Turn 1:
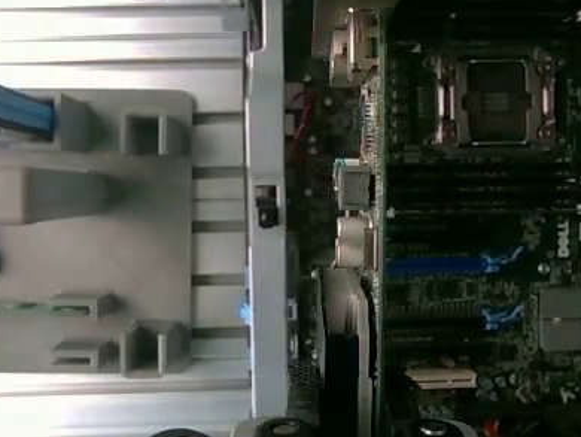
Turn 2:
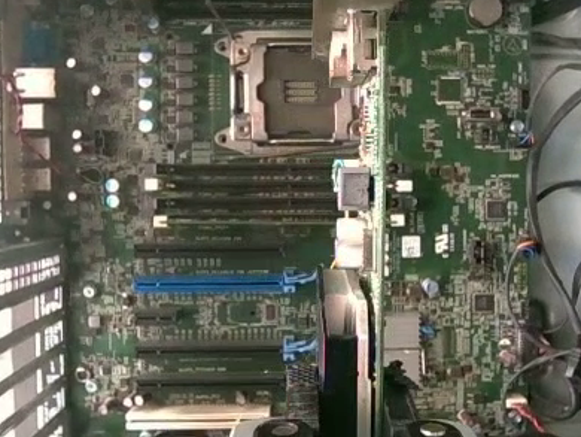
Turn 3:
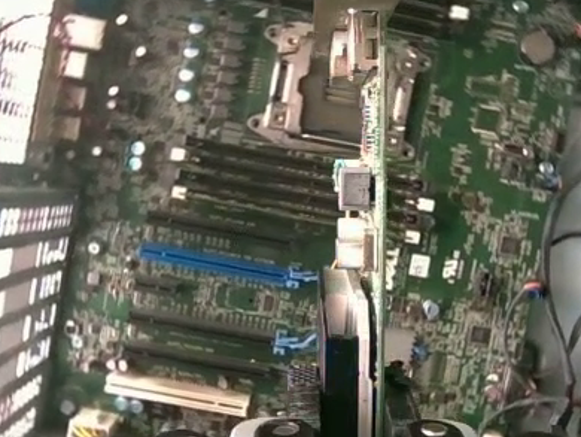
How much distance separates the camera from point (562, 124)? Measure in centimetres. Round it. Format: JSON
{"value_cm": 35}
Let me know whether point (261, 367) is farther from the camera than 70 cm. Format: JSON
{"value": false}
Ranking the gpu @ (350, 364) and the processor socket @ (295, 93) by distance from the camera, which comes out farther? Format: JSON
{"value": "processor socket"}
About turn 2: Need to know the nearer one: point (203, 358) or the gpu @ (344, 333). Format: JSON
{"value": "gpu @ (344, 333)"}
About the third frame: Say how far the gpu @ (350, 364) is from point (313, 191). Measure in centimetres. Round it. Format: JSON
{"value_cm": 23}
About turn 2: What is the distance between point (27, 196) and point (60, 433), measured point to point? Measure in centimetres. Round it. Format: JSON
{"value_cm": 14}
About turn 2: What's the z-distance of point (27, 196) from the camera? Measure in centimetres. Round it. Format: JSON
{"value_cm": 35}
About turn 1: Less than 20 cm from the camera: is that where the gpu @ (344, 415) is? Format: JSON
{"value": true}
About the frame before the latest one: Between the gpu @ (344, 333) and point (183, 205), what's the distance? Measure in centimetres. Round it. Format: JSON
{"value_cm": 24}
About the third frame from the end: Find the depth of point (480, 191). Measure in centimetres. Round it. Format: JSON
{"value_cm": 41}
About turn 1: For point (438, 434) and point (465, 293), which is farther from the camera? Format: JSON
{"value": "point (465, 293)"}
